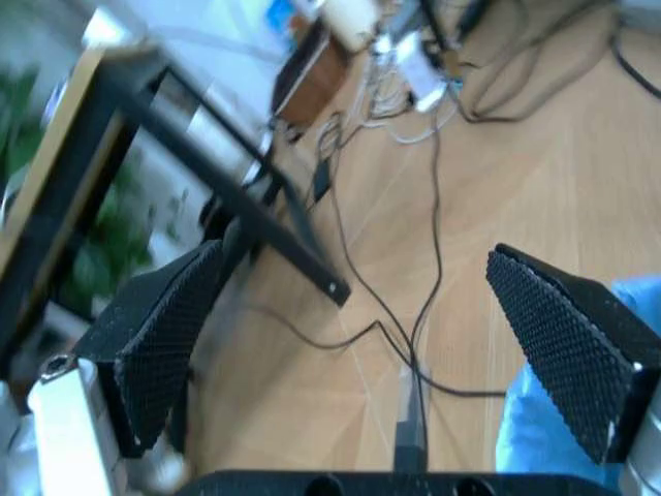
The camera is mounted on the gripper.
Estimate depth: the blue bag located at [537, 439]. (in millimeters) Roughly is fine.
=> 302 millimeters.
Which is farther from the spot the photo was taken from, the surface at [197, 53] or the surface at [339, 91]?
=> The surface at [197, 53].
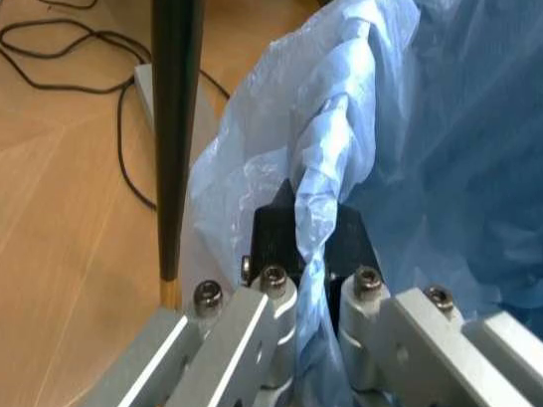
Estimate depth: the blue bag located at [437, 107]. (in millimeters) Roughly is fine.
=> 170 millimeters.
Which is farther from the spot the photo was taken from, the surface at [73, 318] or the surface at [353, 1]?
=> The surface at [73, 318].
